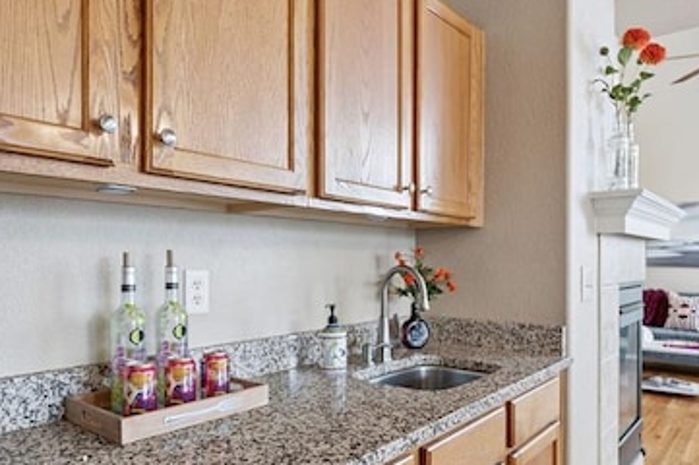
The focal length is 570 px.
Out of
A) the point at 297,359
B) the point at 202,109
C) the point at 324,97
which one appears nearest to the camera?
the point at 202,109

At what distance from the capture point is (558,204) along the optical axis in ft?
6.55

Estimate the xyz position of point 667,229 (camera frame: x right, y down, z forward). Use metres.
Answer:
(1.56, -0.01, 2.80)

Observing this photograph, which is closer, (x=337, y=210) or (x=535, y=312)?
(x=337, y=210)

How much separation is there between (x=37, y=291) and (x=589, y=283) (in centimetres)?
183

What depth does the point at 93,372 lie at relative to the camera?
4.06 feet

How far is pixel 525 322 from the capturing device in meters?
2.04

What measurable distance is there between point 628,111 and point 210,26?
1.86 metres

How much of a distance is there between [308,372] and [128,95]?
0.98 metres

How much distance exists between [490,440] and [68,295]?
42.9 inches

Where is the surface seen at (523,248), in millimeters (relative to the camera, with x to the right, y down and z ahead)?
(634, 63, 2069)

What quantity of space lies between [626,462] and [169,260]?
243 centimetres

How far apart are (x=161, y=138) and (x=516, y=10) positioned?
5.23 ft

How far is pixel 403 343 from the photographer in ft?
6.71

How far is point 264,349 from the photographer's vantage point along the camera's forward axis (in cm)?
165

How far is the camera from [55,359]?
3.90ft

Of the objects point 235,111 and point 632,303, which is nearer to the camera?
point 235,111

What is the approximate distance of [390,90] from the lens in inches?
66.2

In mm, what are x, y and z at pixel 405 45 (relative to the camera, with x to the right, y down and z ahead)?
(170, -564, 1755)

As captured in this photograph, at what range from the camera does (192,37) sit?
1.12 metres

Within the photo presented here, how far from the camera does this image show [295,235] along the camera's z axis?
1.82 m

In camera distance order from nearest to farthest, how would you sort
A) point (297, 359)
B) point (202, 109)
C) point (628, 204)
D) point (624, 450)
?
point (202, 109)
point (297, 359)
point (628, 204)
point (624, 450)
